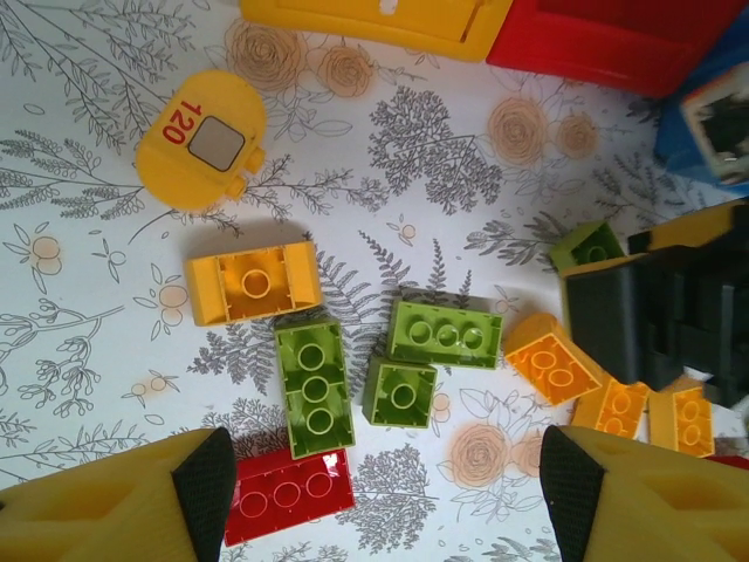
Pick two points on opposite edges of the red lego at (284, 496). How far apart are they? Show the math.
Physical span ≈ 3.6 cm
Endpoints: (273, 452), (292, 526)
Apparent span = √((292 - 273)² + (526 - 452)²) = 76 px
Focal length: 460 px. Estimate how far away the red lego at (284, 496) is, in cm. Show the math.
Depth = focal length × physical span / apparent span = 460 × 3.6 / 76 = 21.8 cm
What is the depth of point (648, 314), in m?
0.194
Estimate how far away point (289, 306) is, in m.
0.217
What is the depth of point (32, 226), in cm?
20.3
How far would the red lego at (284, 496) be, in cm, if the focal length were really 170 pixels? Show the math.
Depth = focal length × physical span / apparent span = 170 × 3.6 / 76 = 8.1 cm
